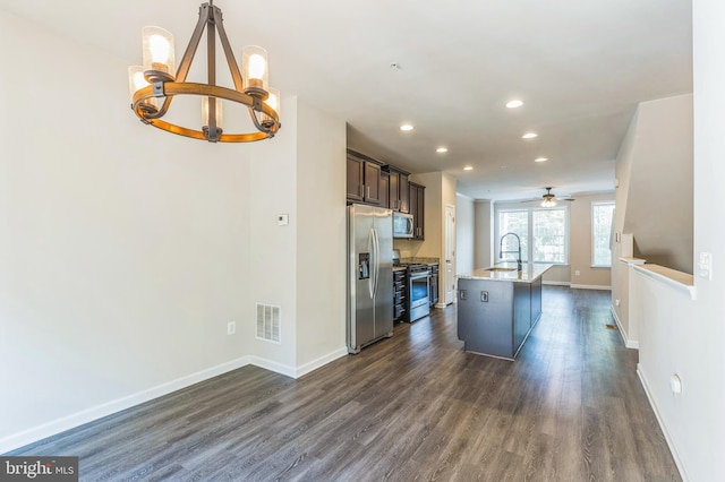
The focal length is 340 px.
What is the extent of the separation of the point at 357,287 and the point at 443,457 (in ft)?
7.00

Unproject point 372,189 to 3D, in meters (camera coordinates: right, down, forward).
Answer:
(0.14, -0.75, 4.91)

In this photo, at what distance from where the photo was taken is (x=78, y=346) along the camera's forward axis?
2449 mm

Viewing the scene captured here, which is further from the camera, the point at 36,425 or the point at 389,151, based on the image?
the point at 389,151

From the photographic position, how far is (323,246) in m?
3.69

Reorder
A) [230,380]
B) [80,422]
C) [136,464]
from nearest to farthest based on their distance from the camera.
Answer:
[136,464]
[80,422]
[230,380]

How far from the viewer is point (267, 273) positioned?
3582 millimetres

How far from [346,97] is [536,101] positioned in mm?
1896

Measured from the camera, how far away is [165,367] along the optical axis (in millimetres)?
2973

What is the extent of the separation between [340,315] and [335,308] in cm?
13

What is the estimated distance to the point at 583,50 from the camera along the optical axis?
2455 mm

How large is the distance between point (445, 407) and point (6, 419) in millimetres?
3010

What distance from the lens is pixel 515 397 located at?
2.90 m

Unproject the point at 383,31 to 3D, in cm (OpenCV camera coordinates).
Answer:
(14, -141, 226)

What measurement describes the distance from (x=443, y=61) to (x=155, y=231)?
9.10 ft

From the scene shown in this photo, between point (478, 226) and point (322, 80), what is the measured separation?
9229 millimetres

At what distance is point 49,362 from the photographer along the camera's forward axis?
7.57 ft

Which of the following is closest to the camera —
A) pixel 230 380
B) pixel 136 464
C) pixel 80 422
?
pixel 136 464

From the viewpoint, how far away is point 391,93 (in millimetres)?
3189

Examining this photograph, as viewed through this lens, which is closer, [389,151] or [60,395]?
[60,395]

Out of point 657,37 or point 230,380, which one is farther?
point 230,380

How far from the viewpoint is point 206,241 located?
3.29 meters

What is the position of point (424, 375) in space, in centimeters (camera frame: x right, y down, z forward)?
(63, 136, 341)
